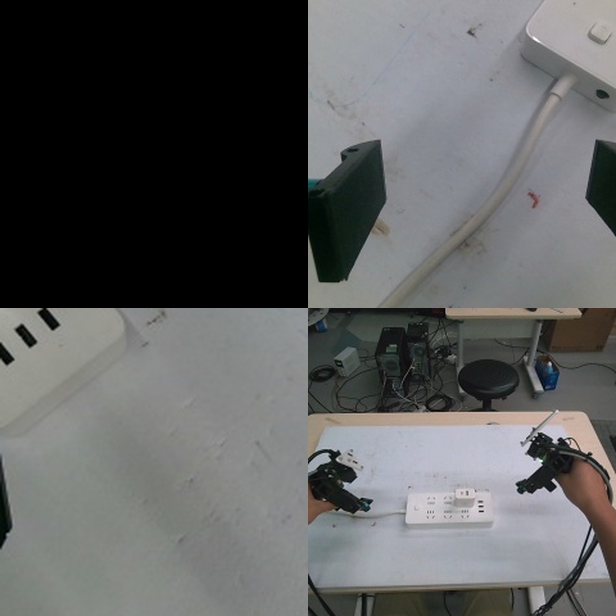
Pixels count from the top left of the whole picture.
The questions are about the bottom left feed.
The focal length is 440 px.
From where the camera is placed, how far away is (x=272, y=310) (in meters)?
0.25

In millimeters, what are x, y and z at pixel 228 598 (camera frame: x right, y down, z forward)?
(40, 74, 240)

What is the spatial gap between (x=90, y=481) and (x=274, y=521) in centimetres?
10.4

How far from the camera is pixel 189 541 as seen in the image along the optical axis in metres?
0.24

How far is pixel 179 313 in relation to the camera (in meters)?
0.25

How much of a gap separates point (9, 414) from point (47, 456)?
0.120 feet

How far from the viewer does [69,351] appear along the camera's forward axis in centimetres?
21.4

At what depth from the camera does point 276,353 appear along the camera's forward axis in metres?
0.25

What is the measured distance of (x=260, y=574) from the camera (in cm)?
24.1

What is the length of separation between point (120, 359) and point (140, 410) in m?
0.03

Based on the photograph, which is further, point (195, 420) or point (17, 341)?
point (195, 420)

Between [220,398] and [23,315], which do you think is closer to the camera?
[23,315]

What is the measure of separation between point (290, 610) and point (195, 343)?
0.517ft

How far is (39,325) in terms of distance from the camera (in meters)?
0.21

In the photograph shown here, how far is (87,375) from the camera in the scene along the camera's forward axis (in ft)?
0.76

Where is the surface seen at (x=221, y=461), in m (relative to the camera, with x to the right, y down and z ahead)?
(0.038, -0.001, 0.244)

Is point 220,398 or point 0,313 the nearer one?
point 0,313
